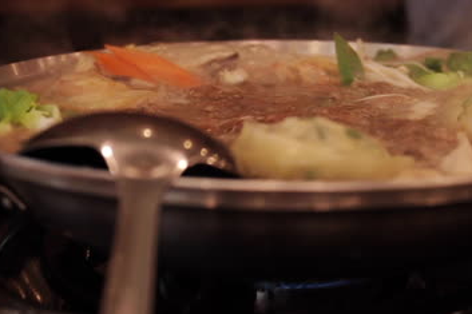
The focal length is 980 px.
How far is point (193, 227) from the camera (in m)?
0.312
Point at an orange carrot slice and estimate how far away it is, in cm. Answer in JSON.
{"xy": [157, 67], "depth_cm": 46.3}
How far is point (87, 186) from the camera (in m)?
0.305
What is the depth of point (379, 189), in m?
0.297
